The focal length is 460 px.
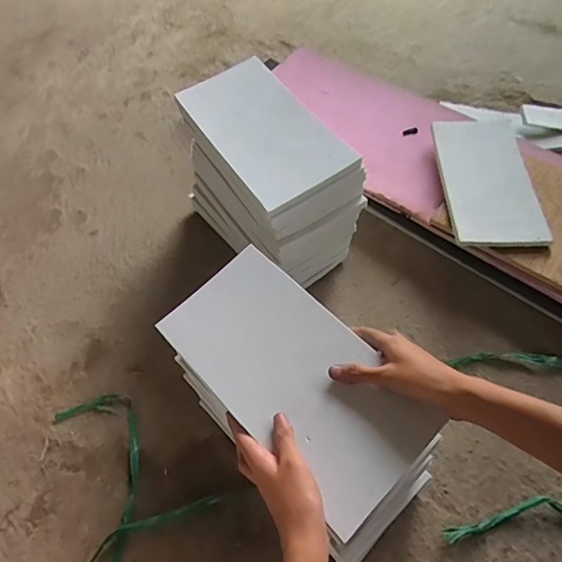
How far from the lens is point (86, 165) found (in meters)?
0.959

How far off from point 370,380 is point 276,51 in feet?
3.111

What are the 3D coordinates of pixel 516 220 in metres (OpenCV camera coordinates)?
(0.355, -0.091, 0.696)

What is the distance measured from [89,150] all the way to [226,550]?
0.815 m

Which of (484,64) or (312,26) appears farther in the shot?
(312,26)

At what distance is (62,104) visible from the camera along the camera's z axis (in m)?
1.084

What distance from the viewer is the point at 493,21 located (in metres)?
1.184

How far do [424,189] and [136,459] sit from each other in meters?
0.594

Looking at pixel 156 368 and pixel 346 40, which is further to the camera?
pixel 346 40

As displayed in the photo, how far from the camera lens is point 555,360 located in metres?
0.631

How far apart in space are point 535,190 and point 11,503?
0.867 metres

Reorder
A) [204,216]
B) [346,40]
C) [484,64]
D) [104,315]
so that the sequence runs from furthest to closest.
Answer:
[346,40]
[484,64]
[204,216]
[104,315]

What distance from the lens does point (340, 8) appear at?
4.061ft

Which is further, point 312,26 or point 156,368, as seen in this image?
point 312,26

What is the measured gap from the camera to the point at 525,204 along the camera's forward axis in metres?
0.710

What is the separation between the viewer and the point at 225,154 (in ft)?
1.972

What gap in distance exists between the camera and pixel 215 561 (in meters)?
0.542

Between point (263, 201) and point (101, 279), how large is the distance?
0.384 meters

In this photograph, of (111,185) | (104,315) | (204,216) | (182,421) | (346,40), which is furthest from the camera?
(346,40)

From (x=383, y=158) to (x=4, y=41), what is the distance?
1153 millimetres

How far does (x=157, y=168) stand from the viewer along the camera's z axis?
0.937m

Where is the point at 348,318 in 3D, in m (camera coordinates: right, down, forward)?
(0.103, 0.058, 0.706)

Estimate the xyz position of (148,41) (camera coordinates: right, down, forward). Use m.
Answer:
(-0.346, -0.627, 1.209)
